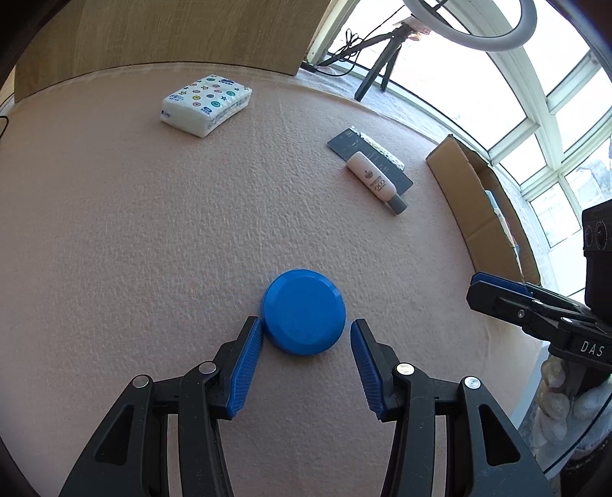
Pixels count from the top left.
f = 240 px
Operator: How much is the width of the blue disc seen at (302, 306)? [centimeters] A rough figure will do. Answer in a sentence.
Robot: Edge to edge, the blue disc seen at (302, 306) spans 4cm.
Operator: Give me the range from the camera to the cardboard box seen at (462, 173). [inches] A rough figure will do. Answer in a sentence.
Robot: The cardboard box seen at (462, 173) sits 10in from the camera.
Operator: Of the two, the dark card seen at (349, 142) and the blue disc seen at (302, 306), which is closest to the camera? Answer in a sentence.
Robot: Between the blue disc seen at (302, 306) and the dark card seen at (349, 142), the nearer to the camera turns out to be the blue disc.
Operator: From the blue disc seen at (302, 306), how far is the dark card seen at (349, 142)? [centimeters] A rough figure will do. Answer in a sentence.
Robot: The blue disc seen at (302, 306) and the dark card seen at (349, 142) sit about 19cm from each other.
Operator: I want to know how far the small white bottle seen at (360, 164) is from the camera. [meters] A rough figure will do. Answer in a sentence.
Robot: The range from the camera to the small white bottle seen at (360, 164) is 0.20m.
